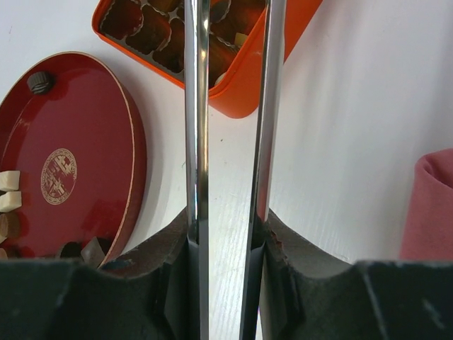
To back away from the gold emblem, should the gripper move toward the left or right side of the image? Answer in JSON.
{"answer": "right"}

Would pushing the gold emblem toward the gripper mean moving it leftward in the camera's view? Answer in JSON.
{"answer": "no"}

